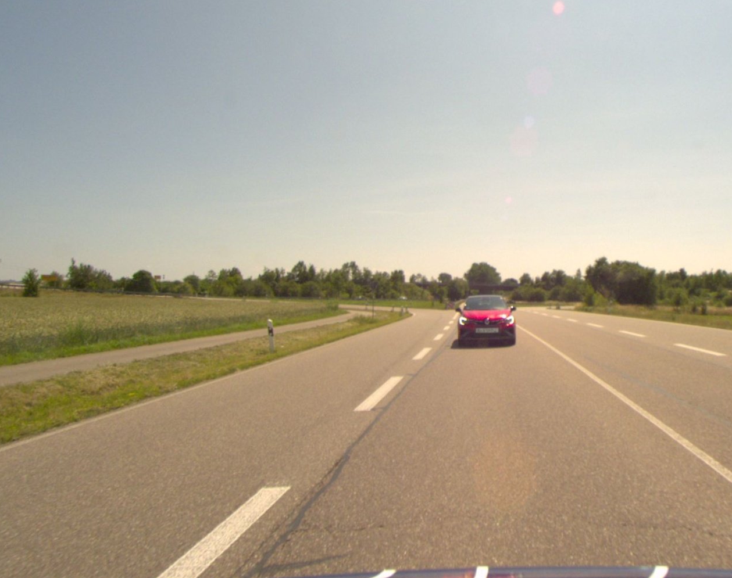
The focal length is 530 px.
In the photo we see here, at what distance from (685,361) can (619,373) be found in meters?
2.42

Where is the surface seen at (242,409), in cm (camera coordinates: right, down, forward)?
(-179, 190, 893)

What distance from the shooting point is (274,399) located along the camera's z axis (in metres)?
9.49

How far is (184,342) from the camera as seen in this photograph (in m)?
23.4

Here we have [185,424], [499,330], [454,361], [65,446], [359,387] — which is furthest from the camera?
[499,330]

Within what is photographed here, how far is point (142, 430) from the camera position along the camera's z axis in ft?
26.3

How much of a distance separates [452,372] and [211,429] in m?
5.39

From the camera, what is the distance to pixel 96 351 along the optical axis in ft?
62.0

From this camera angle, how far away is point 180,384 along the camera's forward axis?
12.2 metres

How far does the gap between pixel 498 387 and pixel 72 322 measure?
20.5 meters

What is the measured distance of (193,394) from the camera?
1084 cm

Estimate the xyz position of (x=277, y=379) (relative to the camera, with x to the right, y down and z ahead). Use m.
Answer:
(-1.72, 1.96, 12.04)

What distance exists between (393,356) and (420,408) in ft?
23.1

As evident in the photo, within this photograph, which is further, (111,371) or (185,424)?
(111,371)

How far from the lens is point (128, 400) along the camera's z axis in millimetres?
10522

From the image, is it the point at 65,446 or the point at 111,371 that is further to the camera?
the point at 111,371

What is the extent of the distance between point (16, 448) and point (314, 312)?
3969 cm

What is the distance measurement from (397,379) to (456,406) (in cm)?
314

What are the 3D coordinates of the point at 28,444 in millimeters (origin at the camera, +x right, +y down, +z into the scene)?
(-3987, 1934, 7604)

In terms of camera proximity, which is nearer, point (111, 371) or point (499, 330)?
point (111, 371)

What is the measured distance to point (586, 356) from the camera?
41.7 ft

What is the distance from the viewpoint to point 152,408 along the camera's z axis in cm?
955

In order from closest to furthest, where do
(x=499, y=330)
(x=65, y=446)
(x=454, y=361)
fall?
(x=65, y=446) < (x=454, y=361) < (x=499, y=330)
